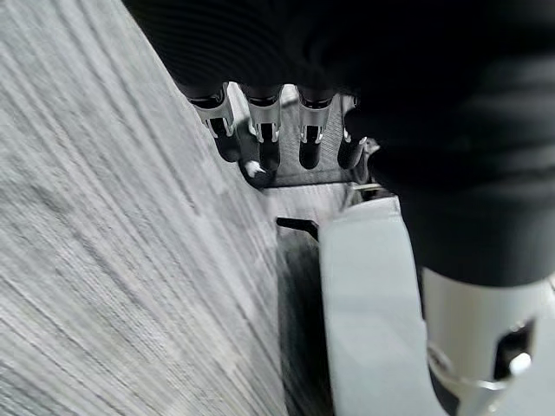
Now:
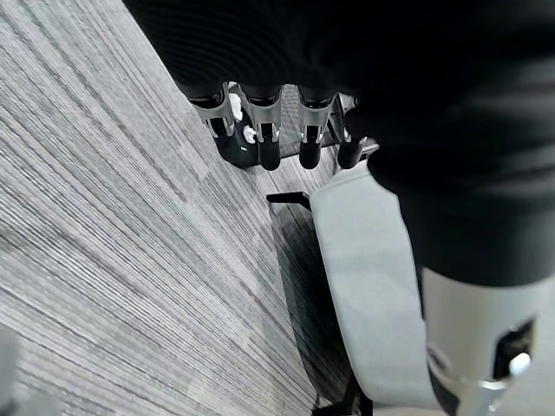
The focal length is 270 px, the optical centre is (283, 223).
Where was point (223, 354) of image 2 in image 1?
[207, 377]
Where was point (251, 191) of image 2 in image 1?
[262, 212]
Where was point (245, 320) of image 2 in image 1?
[235, 344]
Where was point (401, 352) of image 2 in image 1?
[390, 405]
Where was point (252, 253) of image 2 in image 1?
[253, 275]
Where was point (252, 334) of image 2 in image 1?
[239, 360]
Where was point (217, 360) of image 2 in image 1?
[200, 384]
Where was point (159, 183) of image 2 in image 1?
[177, 194]
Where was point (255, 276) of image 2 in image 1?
[252, 299]
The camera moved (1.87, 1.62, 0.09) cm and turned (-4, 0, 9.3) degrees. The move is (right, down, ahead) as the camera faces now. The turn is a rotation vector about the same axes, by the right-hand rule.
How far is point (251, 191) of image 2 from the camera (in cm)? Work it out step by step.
In image 1: (262, 212)
Lens distortion: small
Corrected for the turn = (262, 212) rotated by (4, 0, -9.3) degrees = (259, 197)
Shift in x = 259 - 251 = 8 px, too small to triangulate
Depth: about 66.8 cm
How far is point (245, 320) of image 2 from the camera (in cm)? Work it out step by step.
In image 1: (235, 344)
Lens distortion: small
Corrected for the turn = (235, 344) rotated by (4, 0, -9.3) degrees = (254, 328)
Shift in x = 254 - 245 = 9 px, too small to triangulate
Depth: about 55.7 cm
